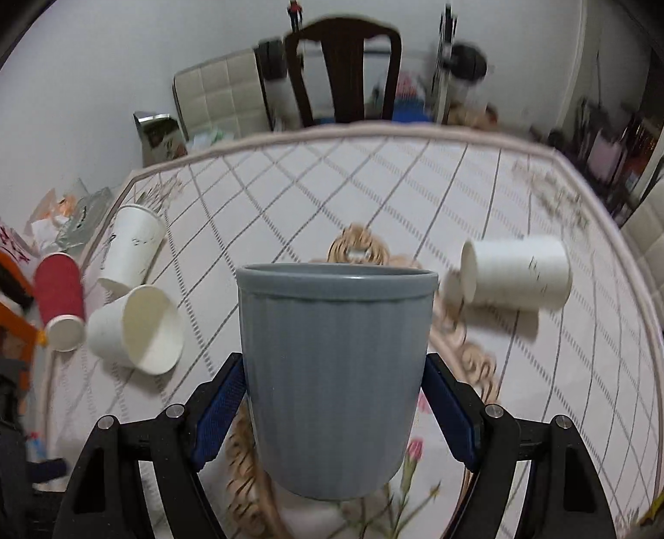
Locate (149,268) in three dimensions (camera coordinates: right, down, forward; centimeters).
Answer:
(-22.0, -0.4, 26.7)

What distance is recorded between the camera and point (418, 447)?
0.499 ft

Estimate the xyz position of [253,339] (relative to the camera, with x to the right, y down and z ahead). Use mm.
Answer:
(-27, 24, 86)

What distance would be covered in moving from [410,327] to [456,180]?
30.8 centimetres

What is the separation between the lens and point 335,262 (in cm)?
24.9

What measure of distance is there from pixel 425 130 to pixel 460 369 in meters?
0.391

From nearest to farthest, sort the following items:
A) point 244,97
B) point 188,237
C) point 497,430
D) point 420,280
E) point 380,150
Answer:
point 497,430 < point 420,280 < point 188,237 < point 380,150 < point 244,97

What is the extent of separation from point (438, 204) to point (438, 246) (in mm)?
67

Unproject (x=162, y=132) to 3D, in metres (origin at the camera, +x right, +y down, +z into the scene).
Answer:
(-0.579, -0.484, 0.687)

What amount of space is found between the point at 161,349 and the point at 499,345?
0.297 metres

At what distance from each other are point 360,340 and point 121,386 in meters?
0.265

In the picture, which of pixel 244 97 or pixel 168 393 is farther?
pixel 244 97

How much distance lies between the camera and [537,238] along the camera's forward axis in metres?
0.174

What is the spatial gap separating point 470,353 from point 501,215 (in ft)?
0.618

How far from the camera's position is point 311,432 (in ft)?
0.259

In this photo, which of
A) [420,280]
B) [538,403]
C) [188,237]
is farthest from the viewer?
[188,237]

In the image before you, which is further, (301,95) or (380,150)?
(301,95)

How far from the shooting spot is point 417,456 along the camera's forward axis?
14.8 cm

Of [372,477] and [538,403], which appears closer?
[372,477]

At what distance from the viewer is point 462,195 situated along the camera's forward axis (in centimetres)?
29.7

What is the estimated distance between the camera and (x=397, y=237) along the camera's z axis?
0.861 feet

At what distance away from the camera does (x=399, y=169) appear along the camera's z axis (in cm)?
33.1

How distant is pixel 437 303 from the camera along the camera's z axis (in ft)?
0.715
